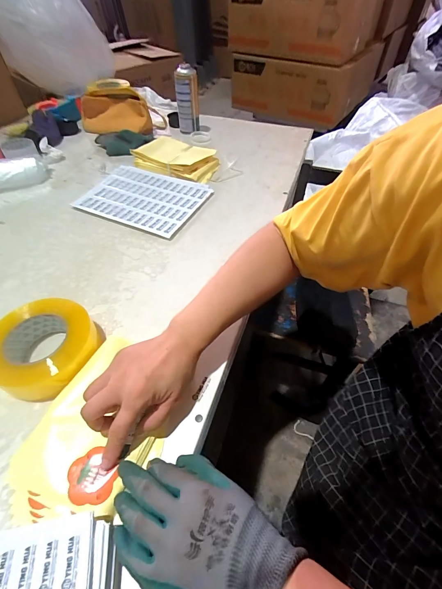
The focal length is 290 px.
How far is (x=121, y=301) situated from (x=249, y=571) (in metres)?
0.390

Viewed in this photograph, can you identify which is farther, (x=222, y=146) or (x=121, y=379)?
(x=222, y=146)

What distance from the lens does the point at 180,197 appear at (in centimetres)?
69.8

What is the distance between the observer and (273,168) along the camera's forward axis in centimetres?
79.9

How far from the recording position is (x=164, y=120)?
0.942 m

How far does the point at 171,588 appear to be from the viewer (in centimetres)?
23.8

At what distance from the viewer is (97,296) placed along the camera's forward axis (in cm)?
50.7

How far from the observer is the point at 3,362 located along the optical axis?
1.188ft

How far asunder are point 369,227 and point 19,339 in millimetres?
472

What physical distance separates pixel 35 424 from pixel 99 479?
123mm

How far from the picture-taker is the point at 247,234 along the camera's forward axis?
2.122 ft

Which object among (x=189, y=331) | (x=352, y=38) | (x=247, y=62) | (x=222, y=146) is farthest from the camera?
(x=247, y=62)

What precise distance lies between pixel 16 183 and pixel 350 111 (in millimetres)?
2408

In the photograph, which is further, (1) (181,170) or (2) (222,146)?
(2) (222,146)

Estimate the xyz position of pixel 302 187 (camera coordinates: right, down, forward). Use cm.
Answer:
(20.0, -26.3, 71.7)

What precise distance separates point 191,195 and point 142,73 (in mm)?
1293

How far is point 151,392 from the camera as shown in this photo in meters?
0.322

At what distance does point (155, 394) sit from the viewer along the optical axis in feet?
1.064

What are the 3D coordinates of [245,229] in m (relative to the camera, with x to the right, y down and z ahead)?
(0.056, -0.146, 0.656)

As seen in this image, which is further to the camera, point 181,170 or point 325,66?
point 325,66

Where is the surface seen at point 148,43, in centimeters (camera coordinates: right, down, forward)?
(-43.6, -150.5, 174.9)

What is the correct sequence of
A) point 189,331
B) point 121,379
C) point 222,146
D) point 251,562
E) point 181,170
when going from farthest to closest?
point 222,146
point 181,170
point 189,331
point 121,379
point 251,562
